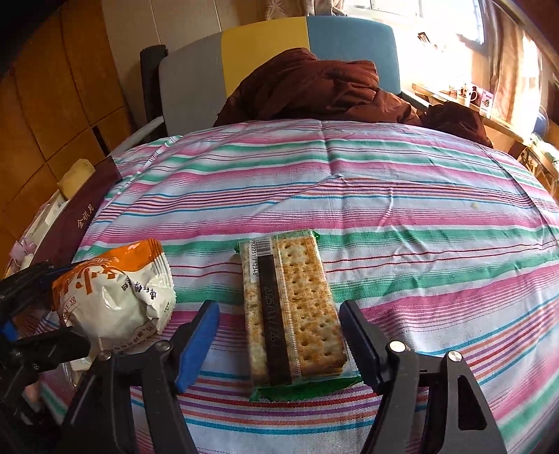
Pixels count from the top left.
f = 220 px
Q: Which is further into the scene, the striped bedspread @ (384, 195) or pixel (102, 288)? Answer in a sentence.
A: The striped bedspread @ (384, 195) is further.
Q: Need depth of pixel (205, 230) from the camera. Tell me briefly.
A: About 17.9 cm from the camera.
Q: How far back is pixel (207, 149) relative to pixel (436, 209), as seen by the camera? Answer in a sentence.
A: It's 13.5 cm farther away.
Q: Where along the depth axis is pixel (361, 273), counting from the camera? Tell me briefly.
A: Approximately 13.6 cm.
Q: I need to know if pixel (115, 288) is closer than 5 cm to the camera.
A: no
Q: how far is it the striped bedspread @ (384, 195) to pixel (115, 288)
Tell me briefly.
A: Best guess: 22.6 cm.
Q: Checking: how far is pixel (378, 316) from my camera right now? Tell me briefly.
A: About 11.2 cm.
